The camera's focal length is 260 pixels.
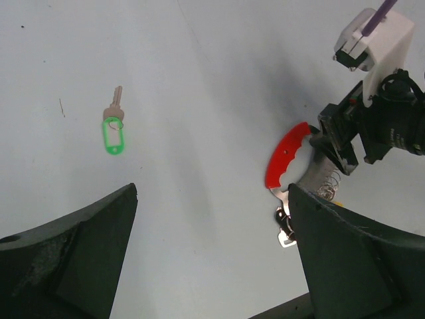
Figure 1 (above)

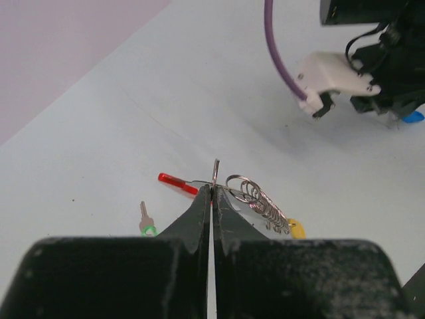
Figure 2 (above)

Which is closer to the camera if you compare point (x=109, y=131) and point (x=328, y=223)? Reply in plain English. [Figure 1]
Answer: Point (x=109, y=131) and point (x=328, y=223) differ in depth, and the closer of them is point (x=328, y=223).
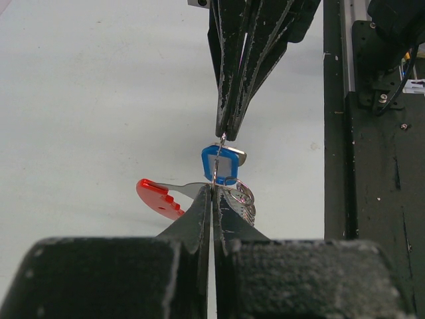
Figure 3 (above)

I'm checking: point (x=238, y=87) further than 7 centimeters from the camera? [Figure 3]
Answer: yes
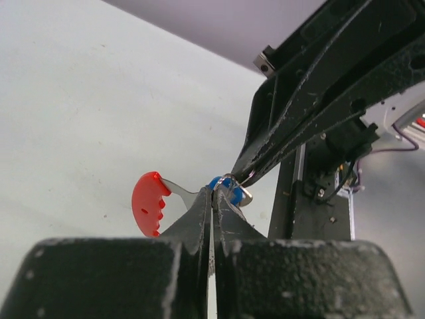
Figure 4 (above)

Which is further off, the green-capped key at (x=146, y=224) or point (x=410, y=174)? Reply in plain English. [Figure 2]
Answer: Out of the green-capped key at (x=146, y=224) and point (x=410, y=174), the one further from the camera is the green-capped key at (x=146, y=224).
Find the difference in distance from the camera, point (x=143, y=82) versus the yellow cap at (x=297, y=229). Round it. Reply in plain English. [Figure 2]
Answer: How much farther point (x=143, y=82) is than the yellow cap at (x=297, y=229) from the camera: 20 centimeters.
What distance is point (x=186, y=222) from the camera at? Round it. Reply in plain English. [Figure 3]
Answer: Measured from the camera, point (x=186, y=222) is 9 centimeters away.
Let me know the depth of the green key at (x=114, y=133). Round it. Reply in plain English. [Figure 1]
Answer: The camera is separated from the green key at (x=114, y=133) by 33 centimeters.
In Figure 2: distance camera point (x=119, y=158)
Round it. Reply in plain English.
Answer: The camera is separated from point (x=119, y=158) by 48 centimeters.
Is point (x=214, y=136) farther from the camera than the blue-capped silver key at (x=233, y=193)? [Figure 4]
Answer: yes
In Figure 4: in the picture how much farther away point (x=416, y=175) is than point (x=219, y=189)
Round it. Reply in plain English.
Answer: The depth gap between point (x=219, y=189) and the farther point (x=416, y=175) is 53 centimeters.
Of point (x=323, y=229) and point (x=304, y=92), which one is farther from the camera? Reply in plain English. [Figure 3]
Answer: Checking point (x=304, y=92) against point (x=323, y=229), the farther from the camera turns out to be point (x=304, y=92).
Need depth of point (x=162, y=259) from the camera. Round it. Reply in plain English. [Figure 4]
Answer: From where the picture was taken, point (x=162, y=259) is about 3 centimeters away.
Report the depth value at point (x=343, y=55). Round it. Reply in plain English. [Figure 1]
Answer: The camera is separated from point (x=343, y=55) by 24 centimeters.
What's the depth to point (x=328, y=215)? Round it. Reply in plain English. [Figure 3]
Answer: Point (x=328, y=215) is at a depth of 36 centimeters.
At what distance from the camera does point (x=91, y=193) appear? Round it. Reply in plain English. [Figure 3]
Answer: The distance from the camera to point (x=91, y=193) comes out to 39 centimeters.
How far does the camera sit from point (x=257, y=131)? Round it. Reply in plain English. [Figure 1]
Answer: From where the picture was taken, point (x=257, y=131) is about 37 centimeters away.
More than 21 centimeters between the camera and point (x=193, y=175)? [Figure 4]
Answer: yes
